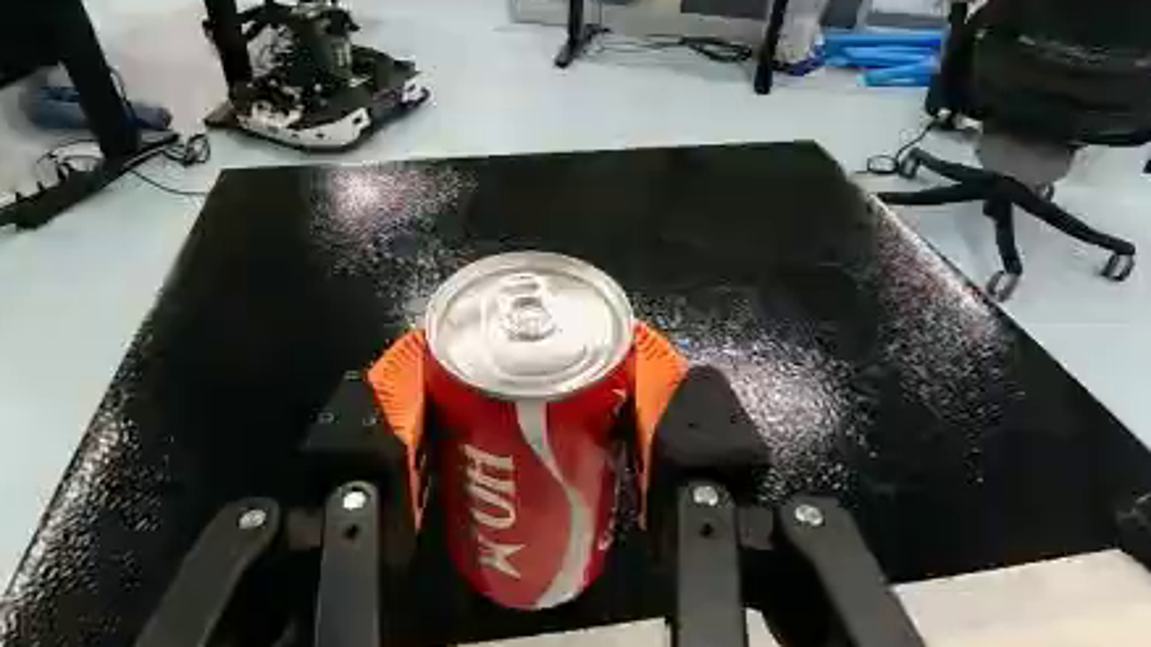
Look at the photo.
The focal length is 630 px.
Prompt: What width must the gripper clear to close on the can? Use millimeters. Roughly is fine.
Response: 46 mm

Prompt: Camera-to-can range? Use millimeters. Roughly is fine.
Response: 160 mm

